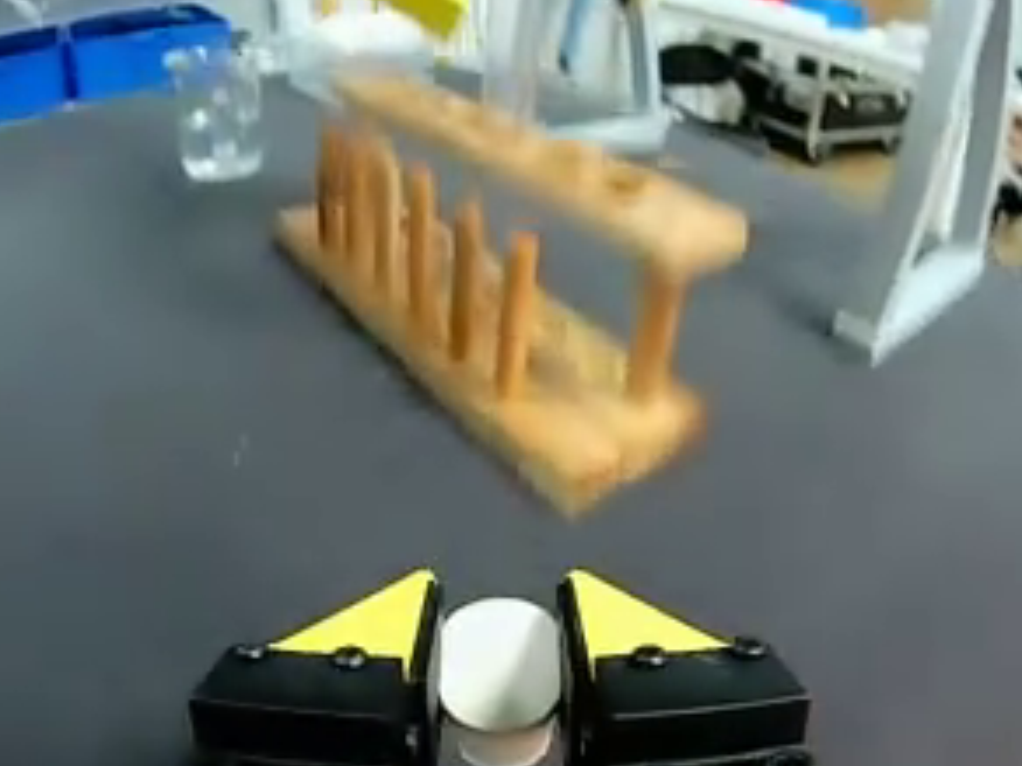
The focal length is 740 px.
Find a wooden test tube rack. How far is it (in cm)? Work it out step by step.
Pixel: (586, 407)
Endpoints: (451, 408), (571, 140)
Size in pixels = sqrt((571 - 451)^2 + (408 - 140)^2) = 294 px
True size ≈ 10.8 cm
Distance from the camera = focal length * true size / size in pixels = 740 * 10.8 / 294 = 27.2 cm
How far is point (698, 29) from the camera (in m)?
3.054
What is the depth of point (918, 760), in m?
0.146
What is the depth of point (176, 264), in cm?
36.4
